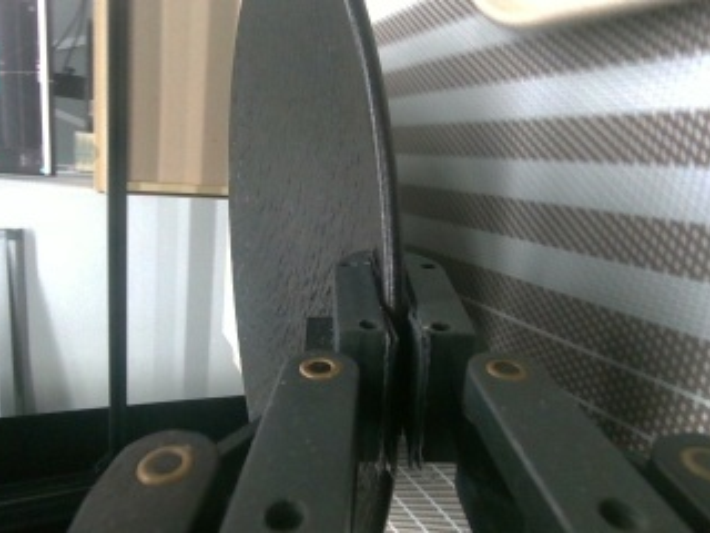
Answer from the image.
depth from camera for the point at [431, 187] Roughly 17.7 cm.
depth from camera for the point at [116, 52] Roughly 103.1 cm.
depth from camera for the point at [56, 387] Roughly 124.0 cm.
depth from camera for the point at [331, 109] Roughly 14.1 cm.
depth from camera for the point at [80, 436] Roughly 113.7 cm.
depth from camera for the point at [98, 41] Roughly 111.0 cm.
